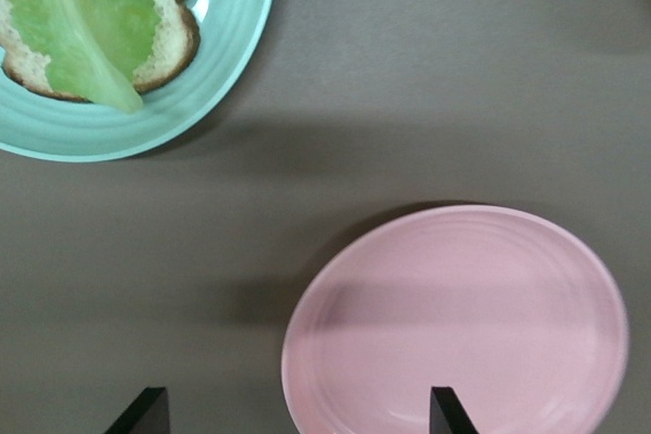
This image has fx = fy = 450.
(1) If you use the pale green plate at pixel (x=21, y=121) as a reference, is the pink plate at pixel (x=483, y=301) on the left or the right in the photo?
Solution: Right
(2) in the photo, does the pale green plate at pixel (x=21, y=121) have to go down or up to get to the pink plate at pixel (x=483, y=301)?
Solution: Down
